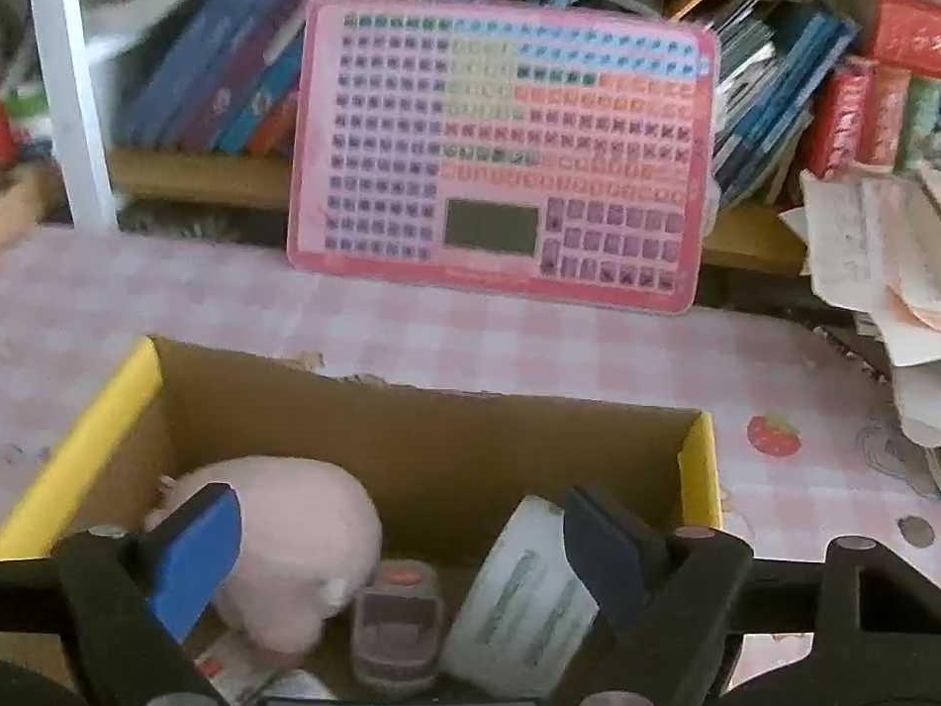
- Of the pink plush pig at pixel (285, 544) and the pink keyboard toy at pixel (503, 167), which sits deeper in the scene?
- the pink keyboard toy
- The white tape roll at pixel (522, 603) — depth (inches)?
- 9.7 in
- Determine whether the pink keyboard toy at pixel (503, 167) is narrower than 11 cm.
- no
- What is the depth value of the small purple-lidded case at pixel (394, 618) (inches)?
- 11.0 in
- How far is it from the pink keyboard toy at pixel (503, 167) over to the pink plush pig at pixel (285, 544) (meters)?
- 0.352 m
